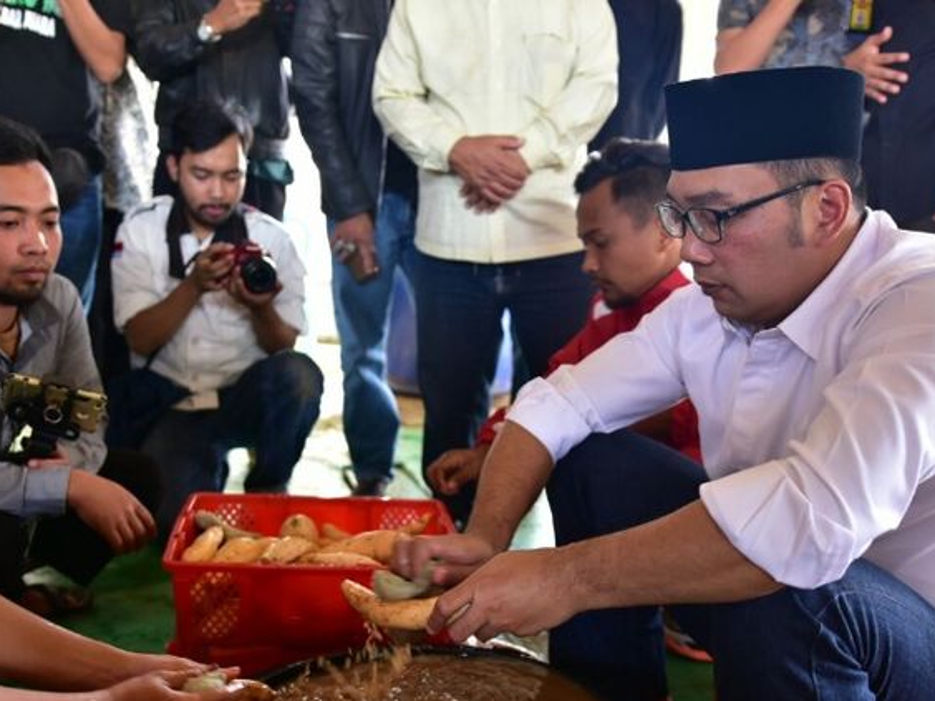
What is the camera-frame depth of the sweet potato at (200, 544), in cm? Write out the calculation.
Opposite edges: (221, 527), (188, 562)
Physical size parallel to the image plane ≈ 9.5 cm
Size in the image = √((221 − 188)² + (562 − 527)²) = 48 px
Focal length ≈ 1080 px
Depth = focal length × physical size ÷ size in the image = 1080 × 9.5 ÷ 48 = 213.8 cm
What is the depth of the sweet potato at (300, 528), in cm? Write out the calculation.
Opposite edges: (280, 528), (319, 535)
Physical size parallel to the image plane ≈ 8.8 cm
Size in the image = √((319 − 280)² + (535 − 528)²) = 40 px
Depth = focal length × physical size ÷ size in the image = 1080 × 8.8 ÷ 40 = 237.6 cm
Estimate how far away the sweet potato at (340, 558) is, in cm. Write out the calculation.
Opposite edges: (298, 561), (380, 564)
Physical size parallel to the image plane ≈ 15.8 cm
Size in the image = √((380 − 298)² + (564 − 561)²) = 82 px
Depth = focal length × physical size ÷ size in the image = 1080 × 15.8 ÷ 82 = 208.1 cm
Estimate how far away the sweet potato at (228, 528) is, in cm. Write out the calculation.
Opposite edges: (194, 518), (259, 535)
Physical size parallel to the image plane ≈ 14.3 cm
Size in the image = √((259 − 194)² + (535 − 518)²) = 67 px
Depth = focal length × physical size ÷ size in the image = 1080 × 14.3 ÷ 67 = 230.5 cm
